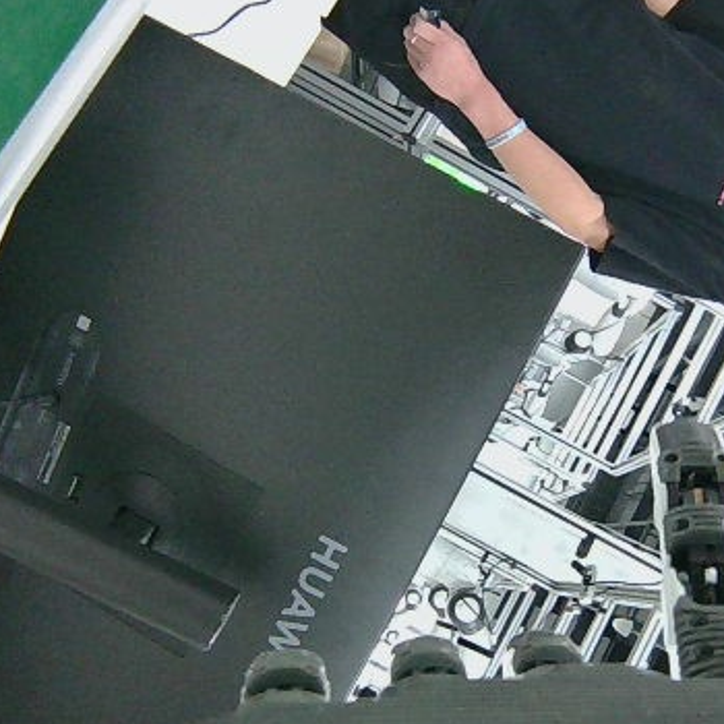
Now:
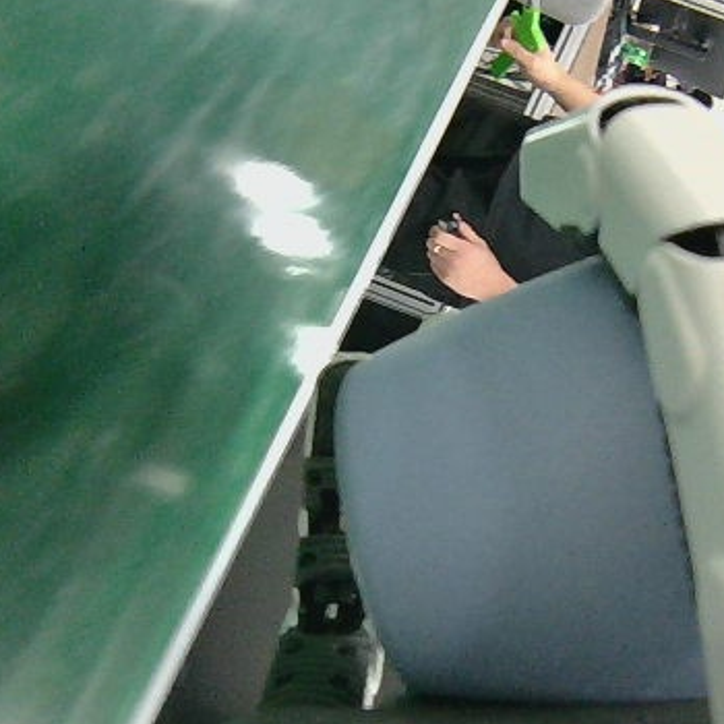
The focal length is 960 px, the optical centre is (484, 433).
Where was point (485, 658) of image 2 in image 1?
out of view
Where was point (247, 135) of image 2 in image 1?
out of view
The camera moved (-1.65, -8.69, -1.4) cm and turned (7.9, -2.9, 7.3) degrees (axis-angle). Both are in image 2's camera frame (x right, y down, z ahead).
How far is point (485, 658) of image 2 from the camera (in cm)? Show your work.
Match in image 1: out of view, so can't triangulate
Depth: about 10.8 cm
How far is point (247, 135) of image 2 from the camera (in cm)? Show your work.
Match in image 1: out of view, so can't triangulate
Depth: about 26.9 cm
